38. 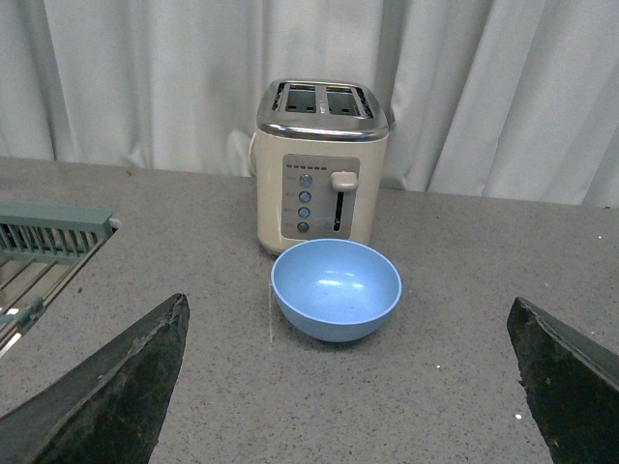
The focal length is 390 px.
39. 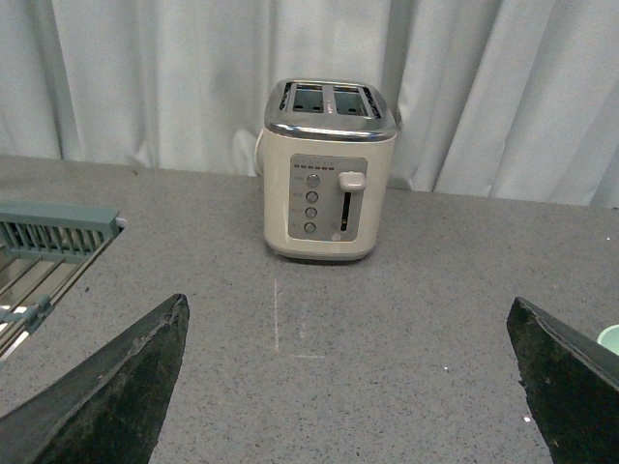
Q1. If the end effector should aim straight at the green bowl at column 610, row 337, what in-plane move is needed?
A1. Needs 275 mm to the right and 196 mm down to point at the green bowl at column 610, row 337.

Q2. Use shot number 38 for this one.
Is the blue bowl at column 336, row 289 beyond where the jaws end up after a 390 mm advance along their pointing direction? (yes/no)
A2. no

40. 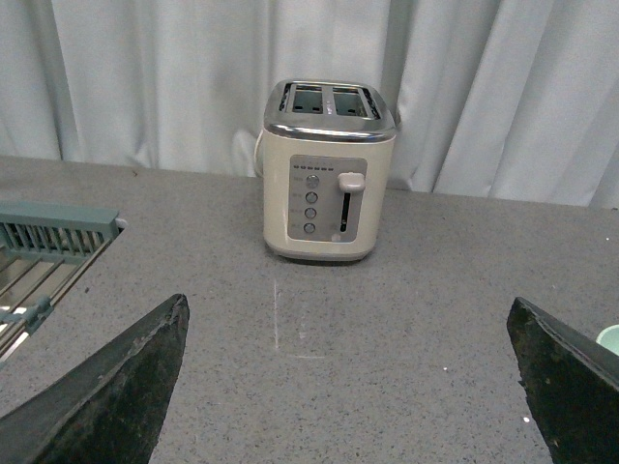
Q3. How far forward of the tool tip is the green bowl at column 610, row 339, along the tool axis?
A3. Around 184 mm to go.

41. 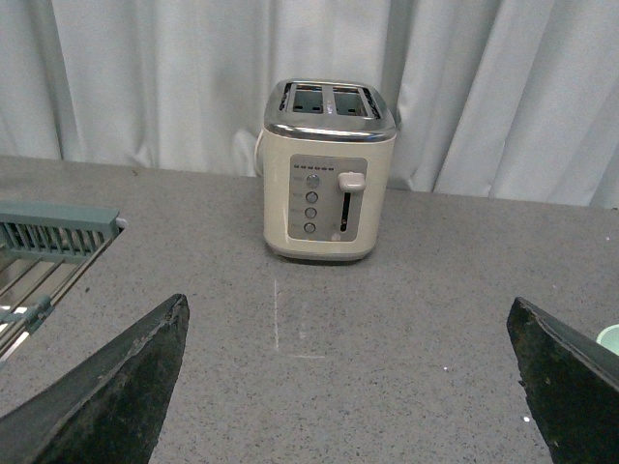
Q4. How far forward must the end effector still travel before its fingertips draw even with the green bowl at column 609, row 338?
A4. 185 mm or so.

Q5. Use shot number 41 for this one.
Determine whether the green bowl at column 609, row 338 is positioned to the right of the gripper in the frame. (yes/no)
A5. yes

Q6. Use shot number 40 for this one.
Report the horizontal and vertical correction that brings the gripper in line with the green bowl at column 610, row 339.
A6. Shift 274 mm to the right and 196 mm down.

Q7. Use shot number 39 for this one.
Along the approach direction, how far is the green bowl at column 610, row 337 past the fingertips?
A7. 186 mm.

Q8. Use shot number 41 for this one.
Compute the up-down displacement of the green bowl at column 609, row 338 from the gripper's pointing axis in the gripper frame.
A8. Estimate: 196 mm down.

